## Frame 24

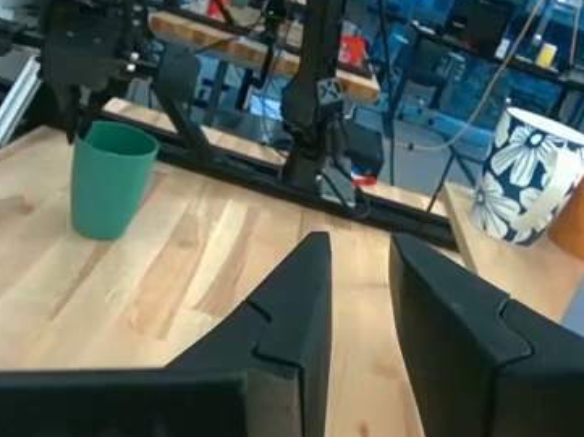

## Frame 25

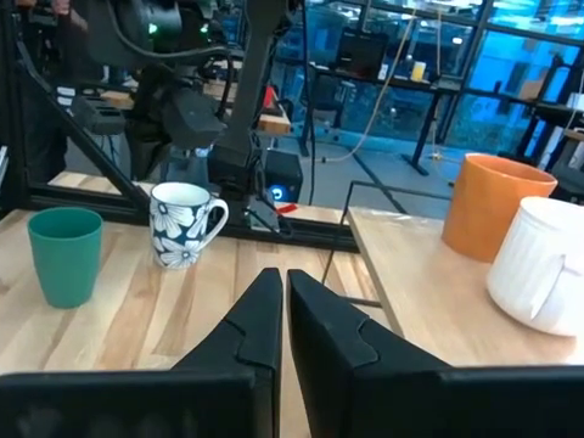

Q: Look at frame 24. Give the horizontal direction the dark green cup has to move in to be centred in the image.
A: right
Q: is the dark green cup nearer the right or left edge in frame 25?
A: left
